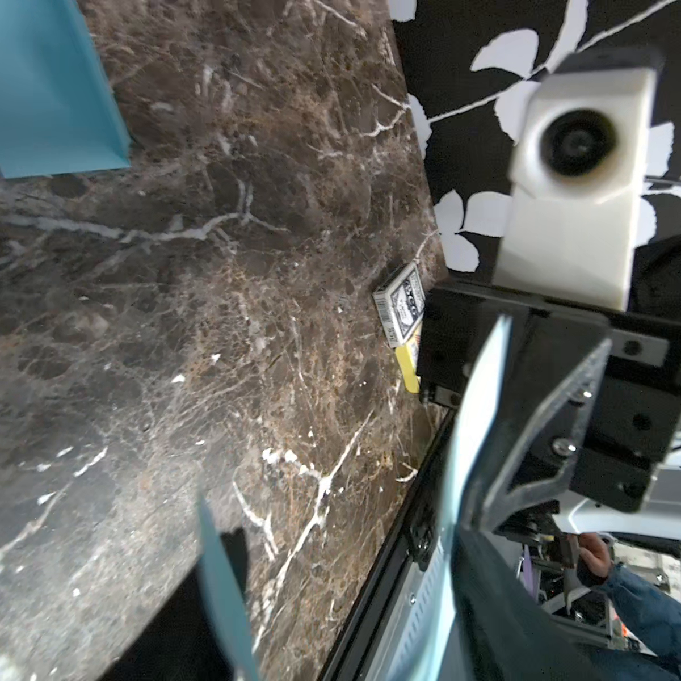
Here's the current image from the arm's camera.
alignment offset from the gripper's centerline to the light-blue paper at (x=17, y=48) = left 15.8 centimeters, up 11.8 centimeters
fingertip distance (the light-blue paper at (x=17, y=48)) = 25.1 centimeters
